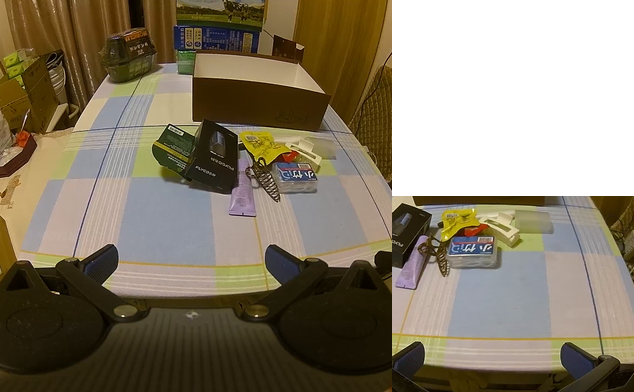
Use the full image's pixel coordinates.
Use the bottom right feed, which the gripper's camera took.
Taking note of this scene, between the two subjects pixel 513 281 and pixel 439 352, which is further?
pixel 513 281

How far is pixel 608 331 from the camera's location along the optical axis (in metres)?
0.308

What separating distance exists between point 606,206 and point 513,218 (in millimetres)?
862

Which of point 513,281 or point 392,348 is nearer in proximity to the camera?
point 392,348

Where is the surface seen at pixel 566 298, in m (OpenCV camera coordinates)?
(0.088, 0.008, 0.335)

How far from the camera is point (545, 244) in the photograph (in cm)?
39.8

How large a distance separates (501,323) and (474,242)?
14.9 centimetres

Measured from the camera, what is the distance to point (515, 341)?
297 mm

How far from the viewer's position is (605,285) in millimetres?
352

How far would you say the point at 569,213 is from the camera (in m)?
0.460

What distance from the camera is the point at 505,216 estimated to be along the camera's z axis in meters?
0.392

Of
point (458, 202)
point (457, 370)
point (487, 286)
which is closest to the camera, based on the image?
point (457, 370)

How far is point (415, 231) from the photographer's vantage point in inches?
13.87

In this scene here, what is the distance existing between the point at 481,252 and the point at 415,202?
0.923 feet

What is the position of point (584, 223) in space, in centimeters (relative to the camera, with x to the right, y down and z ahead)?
(16.7, -16.3, 44.1)

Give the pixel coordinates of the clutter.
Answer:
(473,252)

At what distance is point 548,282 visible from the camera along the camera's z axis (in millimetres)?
350

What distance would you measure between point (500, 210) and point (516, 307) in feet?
0.869
